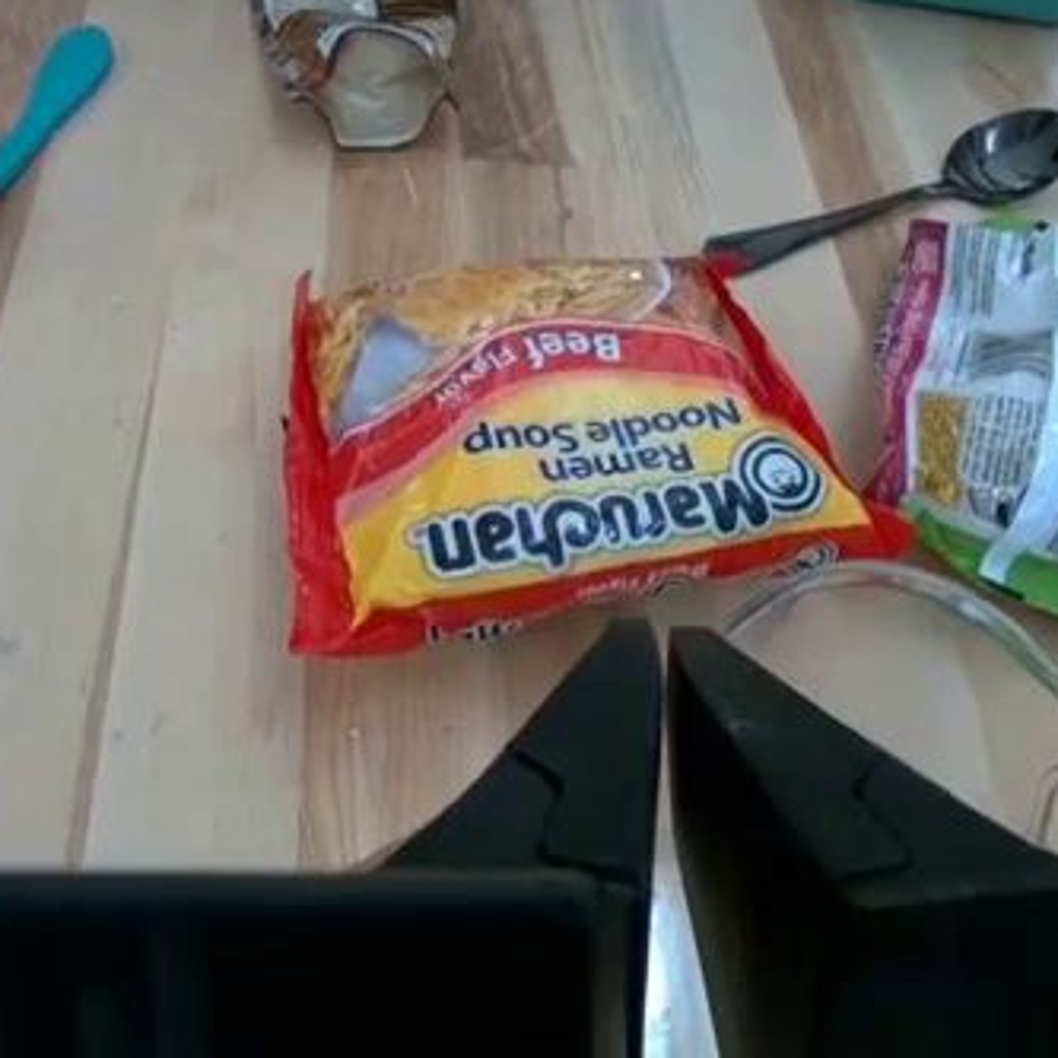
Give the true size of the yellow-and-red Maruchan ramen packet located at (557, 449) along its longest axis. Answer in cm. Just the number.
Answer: 13.5
